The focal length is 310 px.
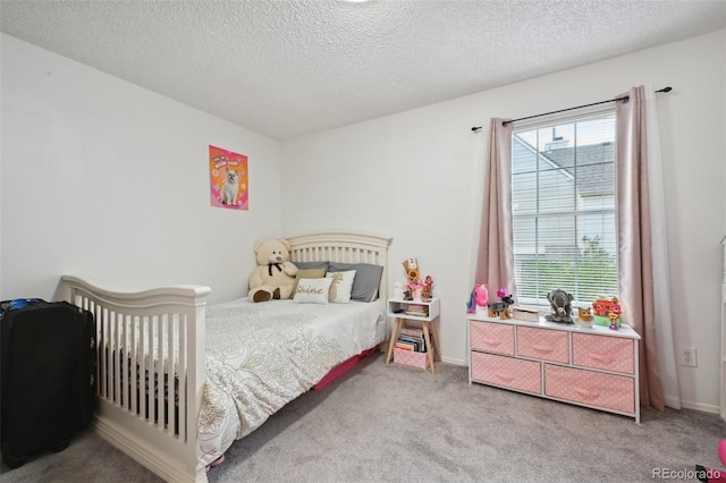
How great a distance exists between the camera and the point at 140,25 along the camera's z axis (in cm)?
174

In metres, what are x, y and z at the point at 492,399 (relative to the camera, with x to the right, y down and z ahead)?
(0.88, 1.07, 2.07)

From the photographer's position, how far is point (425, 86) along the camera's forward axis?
2.50 m

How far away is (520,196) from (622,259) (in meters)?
0.81

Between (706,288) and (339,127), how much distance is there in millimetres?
3163

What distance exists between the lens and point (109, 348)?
5.73 ft

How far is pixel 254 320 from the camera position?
216cm

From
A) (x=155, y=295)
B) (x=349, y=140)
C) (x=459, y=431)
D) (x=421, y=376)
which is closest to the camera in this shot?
(x=155, y=295)

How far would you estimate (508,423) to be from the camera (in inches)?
70.6

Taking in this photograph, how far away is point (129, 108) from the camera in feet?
7.64

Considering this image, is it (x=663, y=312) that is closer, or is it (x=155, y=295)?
(x=155, y=295)

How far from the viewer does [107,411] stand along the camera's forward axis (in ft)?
5.72

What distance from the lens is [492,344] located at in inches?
87.0

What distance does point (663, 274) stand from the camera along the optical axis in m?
1.92

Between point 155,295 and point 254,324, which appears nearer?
point 155,295

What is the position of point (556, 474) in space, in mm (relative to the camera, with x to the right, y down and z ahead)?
(877, 1057, 1394)

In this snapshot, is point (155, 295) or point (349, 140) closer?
point (155, 295)

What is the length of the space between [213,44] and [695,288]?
11.1ft

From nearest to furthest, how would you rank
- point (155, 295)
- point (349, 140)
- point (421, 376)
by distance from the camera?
point (155, 295), point (421, 376), point (349, 140)

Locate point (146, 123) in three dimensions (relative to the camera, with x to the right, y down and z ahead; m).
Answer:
(-1.71, -0.94, 2.43)

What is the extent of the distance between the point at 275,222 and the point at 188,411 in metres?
2.54

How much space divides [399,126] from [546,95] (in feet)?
4.01

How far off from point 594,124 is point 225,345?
286 cm
